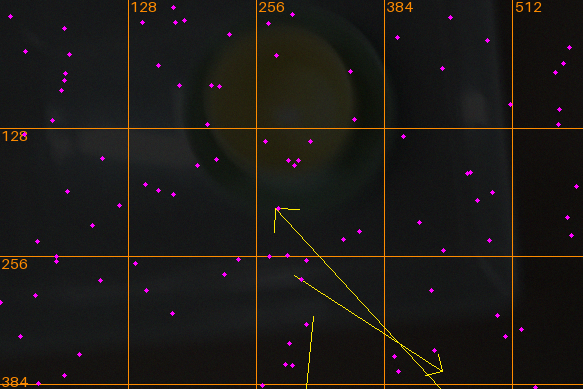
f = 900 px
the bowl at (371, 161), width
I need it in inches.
4.8

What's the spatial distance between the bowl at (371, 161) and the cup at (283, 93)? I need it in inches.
2.5

